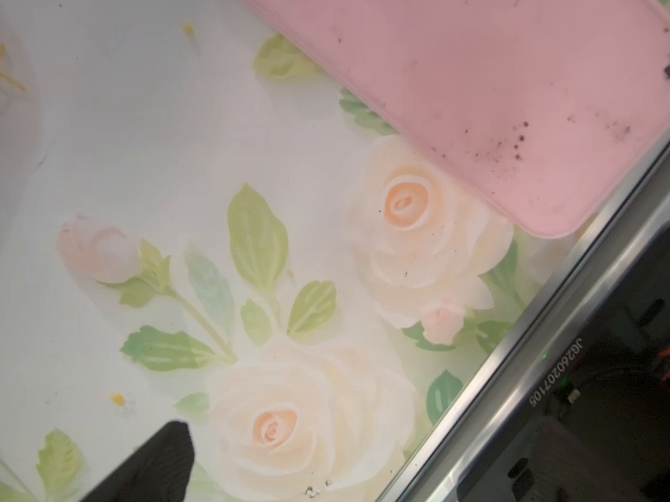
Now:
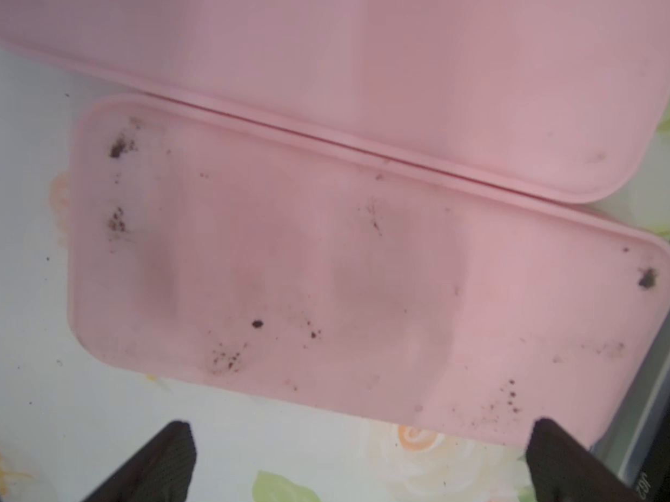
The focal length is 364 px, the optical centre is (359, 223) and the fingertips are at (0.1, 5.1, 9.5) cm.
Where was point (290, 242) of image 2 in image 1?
out of view
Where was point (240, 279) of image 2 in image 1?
out of view
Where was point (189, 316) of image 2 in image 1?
out of view
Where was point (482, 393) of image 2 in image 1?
[496, 125]
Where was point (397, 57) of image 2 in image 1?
out of view
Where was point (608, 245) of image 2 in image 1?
[653, 20]
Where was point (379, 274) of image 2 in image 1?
out of view
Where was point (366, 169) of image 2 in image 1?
out of view
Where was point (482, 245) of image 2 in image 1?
out of view
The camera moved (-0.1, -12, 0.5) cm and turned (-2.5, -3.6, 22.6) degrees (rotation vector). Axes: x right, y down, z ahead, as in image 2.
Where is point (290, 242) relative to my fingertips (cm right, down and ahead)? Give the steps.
Match in image 1: out of view, so can't triangulate
Depth ≈ 11.4 cm
Right of the camera = (x - centre x) * depth / focal length = (290 - 359) * 11.4 / 364 = -2.2 cm
Down from the camera = (y - centre y) * depth / focal length = (242 - 223) * 11.4 / 364 = 0.6 cm
Offset = (right, down, depth) - fingertips = (-2.2, 0.6, 11.4) - (0.1, 5.1, 9.5) = (-2.3, -4.5, 1.9) cm
If I closed now, would that point be between the fingertips? no
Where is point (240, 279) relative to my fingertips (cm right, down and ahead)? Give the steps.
Match in image 1: out of view, so can't triangulate
Depth ≈ 11.8 cm
Right of the camera = (x - centre x) * depth / focal length = (240 - 359) * 11.8 / 364 = -3.9 cm
Down from the camera = (y - centre y) * depth / focal length = (279 - 223) * 11.8 / 364 = 1.8 cm
Offset = (right, down, depth) - fingertips = (-3.9, 1.8, 11.8) - (0.1, 5.1, 9.5) = (-4.0, -3.3, 2.3) cm
If I closed now, would that point be between the fingertips? no
